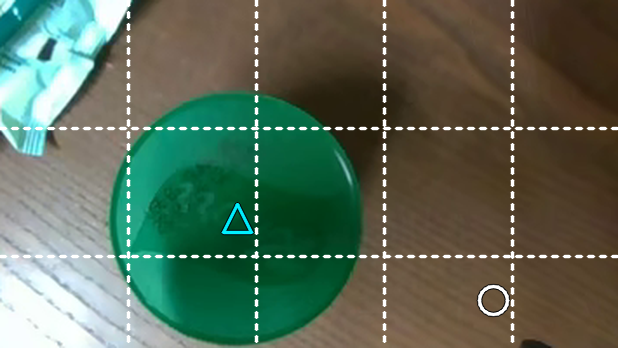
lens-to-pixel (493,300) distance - 0.232 m
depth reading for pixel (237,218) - 0.133 m
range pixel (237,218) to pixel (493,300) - 0.139 m
